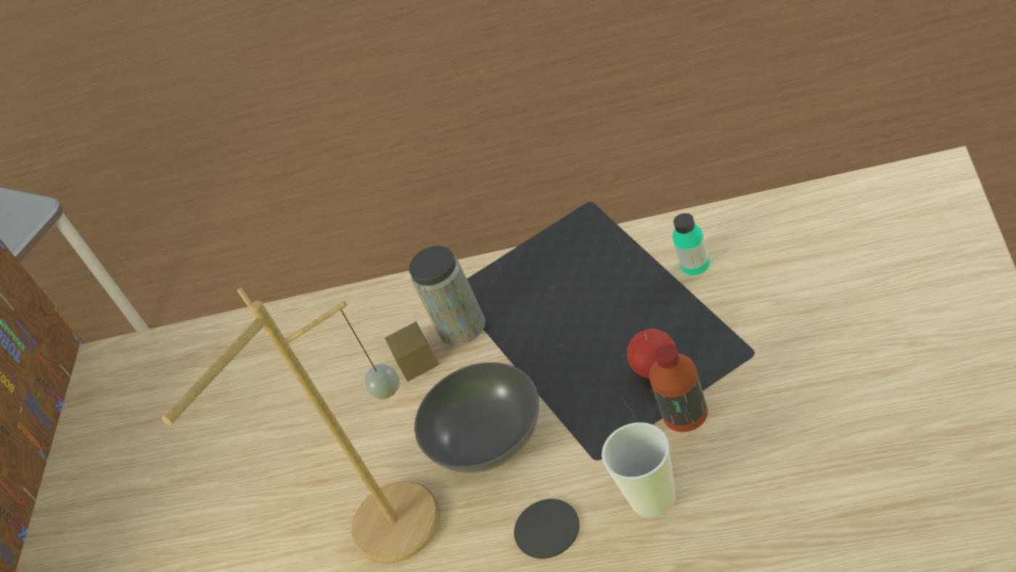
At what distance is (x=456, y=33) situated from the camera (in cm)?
371.2

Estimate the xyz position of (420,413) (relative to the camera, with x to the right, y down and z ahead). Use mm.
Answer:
(-123, 179, 1817)

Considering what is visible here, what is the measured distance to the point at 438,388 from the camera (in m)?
1.842

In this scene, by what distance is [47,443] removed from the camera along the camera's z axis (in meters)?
2.064

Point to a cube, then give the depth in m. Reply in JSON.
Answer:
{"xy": [411, 351], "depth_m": 1.907}

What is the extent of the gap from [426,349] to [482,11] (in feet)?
6.679

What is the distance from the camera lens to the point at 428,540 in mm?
1727

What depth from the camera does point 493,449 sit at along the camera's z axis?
180.3cm

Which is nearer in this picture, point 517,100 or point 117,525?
point 117,525

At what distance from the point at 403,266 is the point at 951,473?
174.2 cm

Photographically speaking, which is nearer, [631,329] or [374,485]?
[374,485]

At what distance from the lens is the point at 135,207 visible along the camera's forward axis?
11.769 feet

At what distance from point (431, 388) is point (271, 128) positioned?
1995mm

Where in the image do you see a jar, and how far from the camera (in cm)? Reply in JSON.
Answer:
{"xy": [446, 295], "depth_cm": 187.7}

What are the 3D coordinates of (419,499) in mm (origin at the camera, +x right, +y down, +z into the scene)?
(-121, 292, 1769)

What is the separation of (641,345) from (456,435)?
0.971 feet

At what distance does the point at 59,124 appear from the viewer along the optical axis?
4.005 metres

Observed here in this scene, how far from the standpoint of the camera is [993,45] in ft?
9.940
